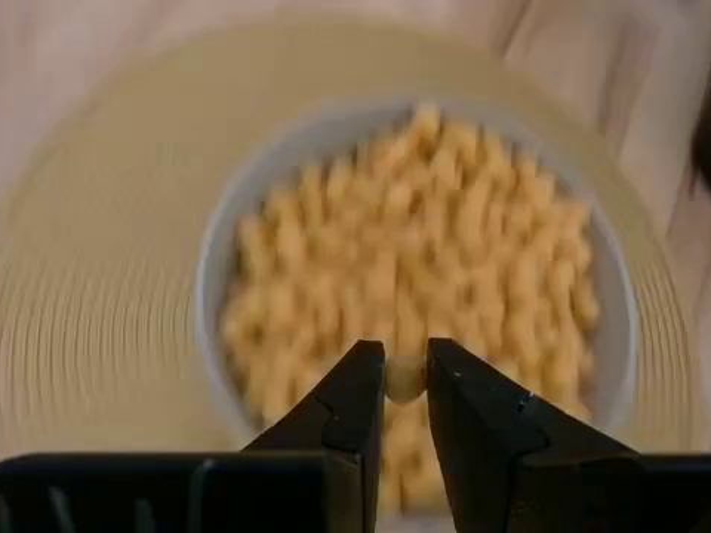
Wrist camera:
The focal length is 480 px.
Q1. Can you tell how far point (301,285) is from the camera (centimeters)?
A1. Roughly 17.2 centimeters from the viewpoint.

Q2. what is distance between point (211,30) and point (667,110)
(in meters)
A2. Somewhere around 0.296 meters.

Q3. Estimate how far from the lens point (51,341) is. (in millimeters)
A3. It's roughly 213 millimeters from the lens.

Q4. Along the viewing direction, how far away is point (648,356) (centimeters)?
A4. It's roughly 25.7 centimeters from the lens.

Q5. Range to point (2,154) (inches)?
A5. It's roughly 9.3 inches from the lens.

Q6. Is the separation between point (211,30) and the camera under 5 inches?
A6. No.

